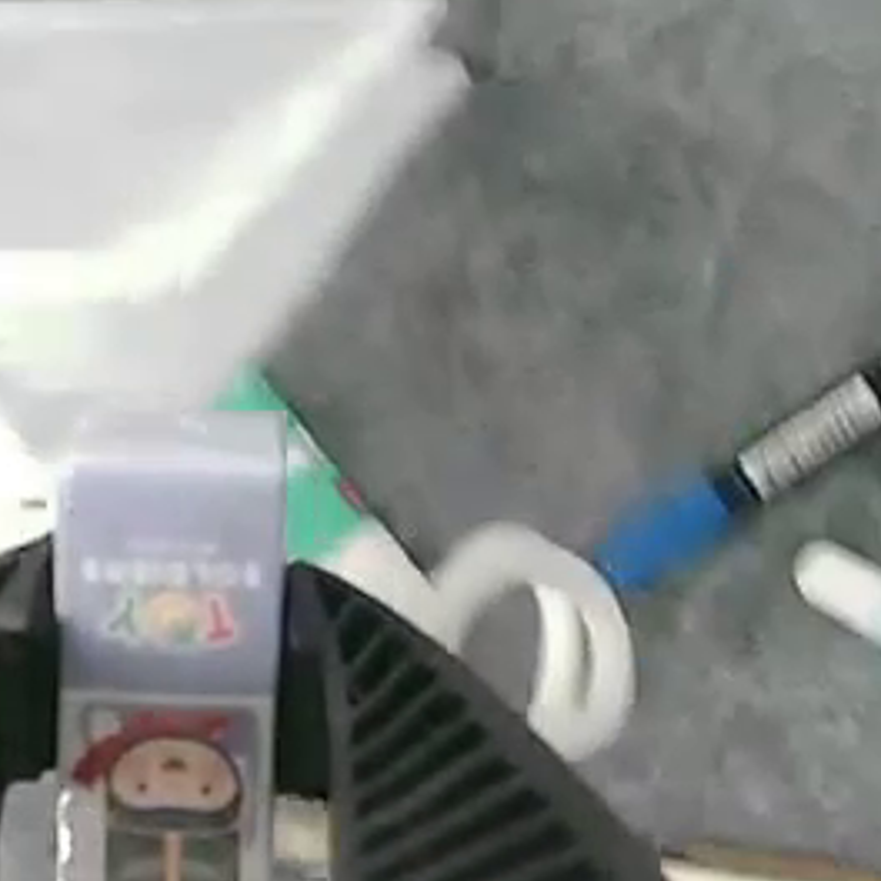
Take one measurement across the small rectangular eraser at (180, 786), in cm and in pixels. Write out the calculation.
Physical size ≈ 1.8 cm
Edge pixels: (59, 785), (273, 787)
Size in pixels = √((273 - 59)² + (787 - 785)²) = 214 px
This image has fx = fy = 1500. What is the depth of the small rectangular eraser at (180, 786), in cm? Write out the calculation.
Distance = focal length × physical size / size in pixels = 1500 × 1.8 / 214 = 12.6 cm
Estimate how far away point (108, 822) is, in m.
0.126
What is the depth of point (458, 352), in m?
0.326
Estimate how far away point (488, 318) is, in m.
0.326
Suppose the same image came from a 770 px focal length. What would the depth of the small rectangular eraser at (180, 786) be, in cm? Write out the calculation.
Distance = focal length × physical size / size in pixels = 770 × 1.8 / 214 = 6.5 cm
